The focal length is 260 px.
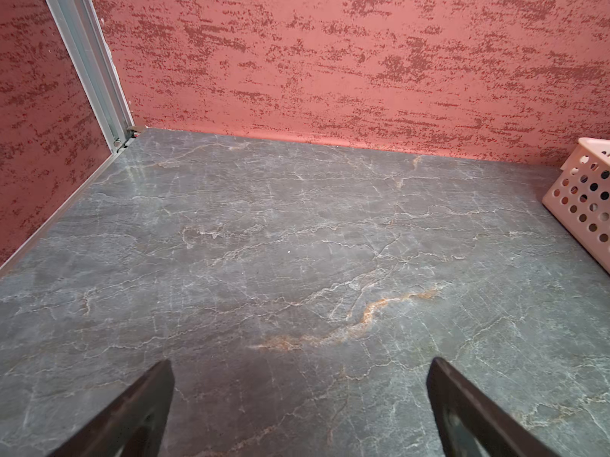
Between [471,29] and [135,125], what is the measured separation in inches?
20.07

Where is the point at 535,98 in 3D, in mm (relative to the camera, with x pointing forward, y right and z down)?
(393, 347, -184)

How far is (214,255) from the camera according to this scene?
0.799 feet

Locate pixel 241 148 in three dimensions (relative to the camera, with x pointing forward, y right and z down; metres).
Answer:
(0.380, -0.094, -0.111)

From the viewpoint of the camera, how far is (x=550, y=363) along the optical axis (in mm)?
206

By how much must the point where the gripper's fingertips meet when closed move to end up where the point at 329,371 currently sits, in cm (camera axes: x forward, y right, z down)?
(9.0, 1.9, 4.6)

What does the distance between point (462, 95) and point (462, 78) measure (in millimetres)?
24

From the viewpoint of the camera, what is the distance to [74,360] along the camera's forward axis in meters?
0.17

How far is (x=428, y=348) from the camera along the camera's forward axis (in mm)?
204

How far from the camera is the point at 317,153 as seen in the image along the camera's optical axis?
0.39 m

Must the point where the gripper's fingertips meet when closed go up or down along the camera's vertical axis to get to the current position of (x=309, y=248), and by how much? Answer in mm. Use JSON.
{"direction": "up", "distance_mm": 31}

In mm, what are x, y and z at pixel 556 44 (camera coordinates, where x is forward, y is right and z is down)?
(347, 335, -229)

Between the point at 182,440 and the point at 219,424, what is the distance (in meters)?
0.02

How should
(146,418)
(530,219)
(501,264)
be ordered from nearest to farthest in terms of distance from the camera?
1. (146,418)
2. (501,264)
3. (530,219)

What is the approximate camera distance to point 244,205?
0.30 m

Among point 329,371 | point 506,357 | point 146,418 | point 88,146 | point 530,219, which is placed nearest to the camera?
point 146,418

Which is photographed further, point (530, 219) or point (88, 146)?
point (88, 146)

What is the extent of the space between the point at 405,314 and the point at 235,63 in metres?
0.37

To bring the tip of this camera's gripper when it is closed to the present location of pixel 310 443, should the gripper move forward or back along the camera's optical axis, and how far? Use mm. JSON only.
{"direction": "forward", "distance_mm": 60}

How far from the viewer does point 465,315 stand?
22.7cm

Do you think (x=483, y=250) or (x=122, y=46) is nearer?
(x=483, y=250)

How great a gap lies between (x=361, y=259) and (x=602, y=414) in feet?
0.63

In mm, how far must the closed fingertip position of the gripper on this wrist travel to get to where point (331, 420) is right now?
97

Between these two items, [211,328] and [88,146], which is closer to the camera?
[211,328]

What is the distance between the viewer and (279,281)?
231mm

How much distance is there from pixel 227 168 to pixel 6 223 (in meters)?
0.24

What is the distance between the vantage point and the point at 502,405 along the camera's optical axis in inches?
7.17
